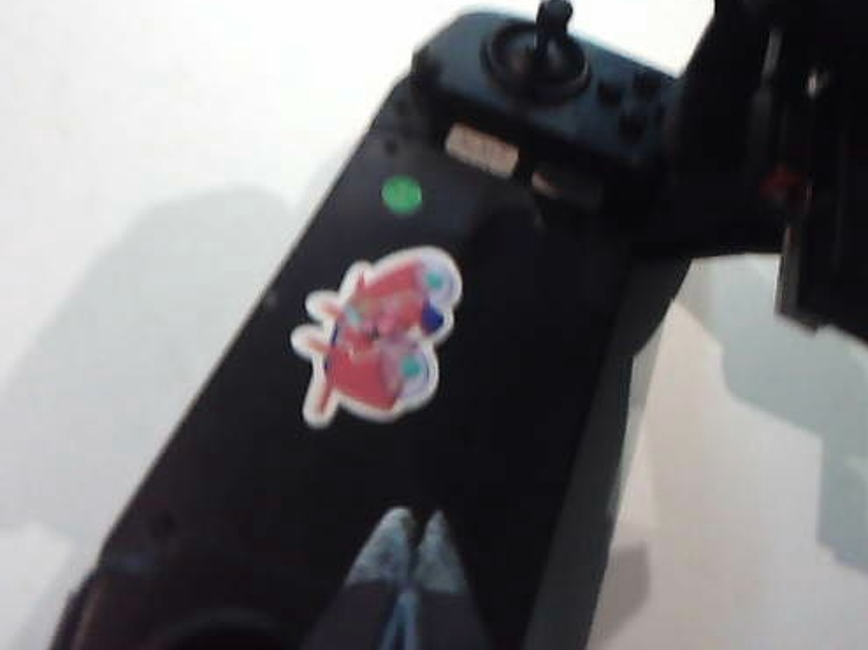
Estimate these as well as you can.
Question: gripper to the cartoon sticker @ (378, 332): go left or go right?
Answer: I'm going with left.

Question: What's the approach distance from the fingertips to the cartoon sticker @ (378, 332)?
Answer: 3.3 inches or so.

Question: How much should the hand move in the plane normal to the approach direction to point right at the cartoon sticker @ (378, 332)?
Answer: Go 0.7 inches to the left and 1.2 inches down.

